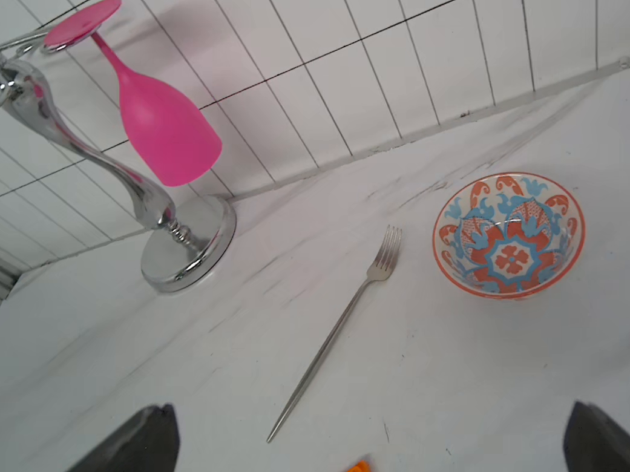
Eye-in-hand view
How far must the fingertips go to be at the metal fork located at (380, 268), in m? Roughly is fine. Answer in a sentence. The metal fork located at (380, 268) is located 0.35 metres from the end effector's fingertips.
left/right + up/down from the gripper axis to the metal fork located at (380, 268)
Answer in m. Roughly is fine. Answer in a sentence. Aligning the claw with the metal fork located at (380, 268) in the tool frame takes 0.01 metres right and 0.17 metres down.
